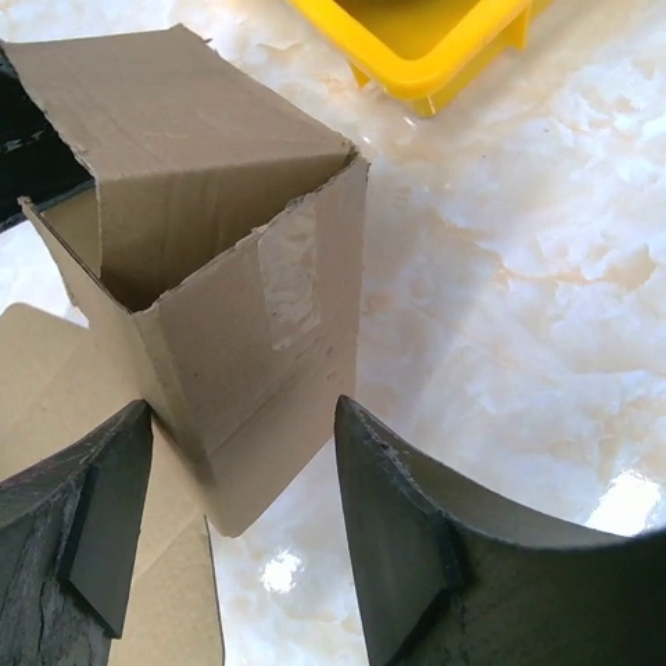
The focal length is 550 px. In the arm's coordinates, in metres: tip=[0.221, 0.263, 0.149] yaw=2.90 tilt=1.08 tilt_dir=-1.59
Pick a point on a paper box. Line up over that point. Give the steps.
Paper box: at (232, 218)
Where the gripper would land: (244, 411)
Error right in the image ≈ 0.014 m (measured parallel to the ground, though from here the point appears left of the landing spot)
Error up in the image ≈ 0.038 m
Image right, in the arm's axes = (cos(yaw), sin(yaw)) = (cos(2.90), sin(2.90)) = (-0.971, 0.239)
Image up, in the arm's axes = (-sin(yaw), cos(yaw)) = (-0.239, -0.971)
Move = error right × image right + error up × image up = 0.014 × (-0.971, 0.239) + 0.038 × (-0.239, -0.971) = (-0.023, -0.034) m
Target = tip + move = (0.221, 0.263) + (-0.023, -0.034) = (0.198, 0.229) m
Distance to move = √((-0.023)² + (-0.034)²) = 0.041 m
Already lined up (within 0.02 m)? 0.041 ≥ 0.02, so no
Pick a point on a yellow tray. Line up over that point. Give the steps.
Yellow tray: at (454, 45)
Where the gripper would land: (244, 411)
Error right in the image ≈ 0.061 m
Error up in the image ≈ 0.144 m
Image right, in the arm's axes = (cos(yaw), sin(yaw)) = (cos(2.90), sin(2.90)) = (-0.971, 0.239)
Image up, in the arm's axes = (-sin(yaw), cos(yaw)) = (-0.239, -0.971)
Move = error right × image right + error up × image up = 0.061 × (-0.971, 0.239) + 0.144 × (-0.239, -0.971) = (-0.094, -0.125) m
Target = tip + move = (0.221, 0.263) + (-0.094, -0.125) = (0.127, 0.138) m
Distance to move = √((-0.094)² + (-0.125)²) = 0.156 m
Already lined up (within 0.02 m)? 0.156 ≥ 0.02, so no
